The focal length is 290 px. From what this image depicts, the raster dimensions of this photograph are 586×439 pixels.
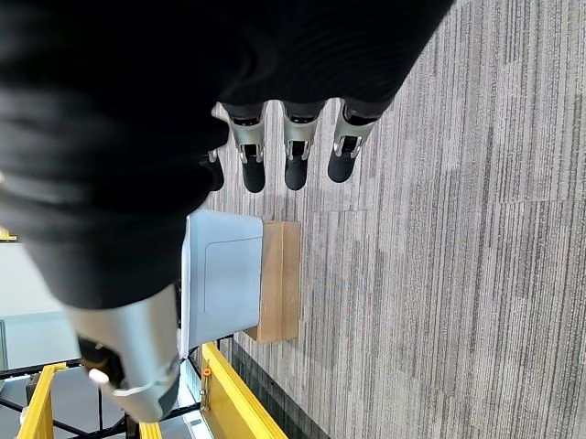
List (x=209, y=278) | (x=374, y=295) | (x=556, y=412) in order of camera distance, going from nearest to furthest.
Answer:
(x=556, y=412) < (x=374, y=295) < (x=209, y=278)

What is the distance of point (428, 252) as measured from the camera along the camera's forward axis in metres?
0.614

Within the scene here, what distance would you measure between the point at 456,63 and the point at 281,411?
121.9 centimetres

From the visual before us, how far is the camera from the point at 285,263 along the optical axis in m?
0.961

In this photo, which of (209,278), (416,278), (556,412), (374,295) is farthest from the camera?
(209,278)

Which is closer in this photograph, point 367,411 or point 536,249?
point 536,249

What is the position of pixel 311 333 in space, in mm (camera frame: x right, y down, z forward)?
(107, 330, 953)

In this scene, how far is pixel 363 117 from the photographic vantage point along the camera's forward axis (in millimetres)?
114

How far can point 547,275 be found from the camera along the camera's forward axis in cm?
45.9

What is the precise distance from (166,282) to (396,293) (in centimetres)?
70.0

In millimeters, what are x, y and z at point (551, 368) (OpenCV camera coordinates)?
(438, 217, 459)

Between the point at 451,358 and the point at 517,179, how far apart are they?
361 millimetres

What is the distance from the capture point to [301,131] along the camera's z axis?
14.1cm

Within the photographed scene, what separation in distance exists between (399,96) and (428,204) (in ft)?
0.823

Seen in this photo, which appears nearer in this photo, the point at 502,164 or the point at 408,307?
the point at 502,164

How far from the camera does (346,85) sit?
0.076 m

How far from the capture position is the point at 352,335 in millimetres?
808

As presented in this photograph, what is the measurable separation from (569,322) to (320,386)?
2.256 ft

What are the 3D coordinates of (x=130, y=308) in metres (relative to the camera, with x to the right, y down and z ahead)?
(-0.031, 0.016, 0.061)

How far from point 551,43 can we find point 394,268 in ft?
1.558

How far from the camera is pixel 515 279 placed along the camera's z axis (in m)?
0.494

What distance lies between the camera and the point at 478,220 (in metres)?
0.534

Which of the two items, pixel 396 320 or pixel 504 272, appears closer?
pixel 504 272
